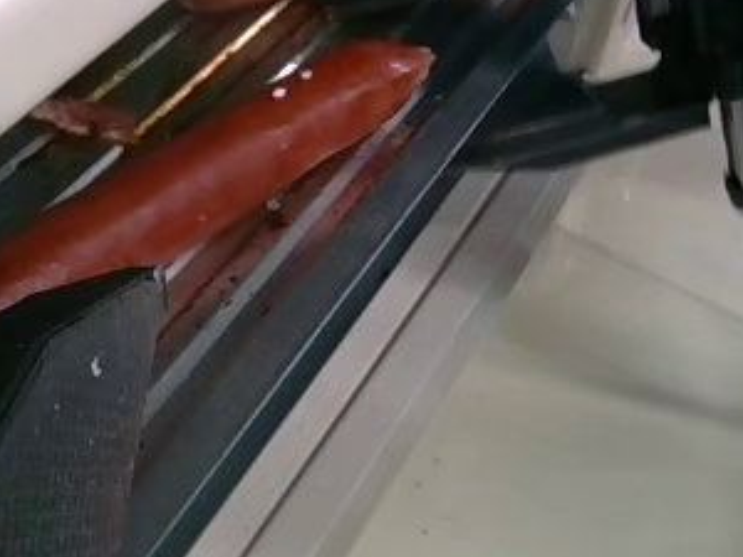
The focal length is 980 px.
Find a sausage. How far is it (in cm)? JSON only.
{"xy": [189, 189], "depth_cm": 16.2}
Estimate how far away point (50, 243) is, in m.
0.152
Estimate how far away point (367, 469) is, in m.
0.244
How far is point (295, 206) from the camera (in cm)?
17.9
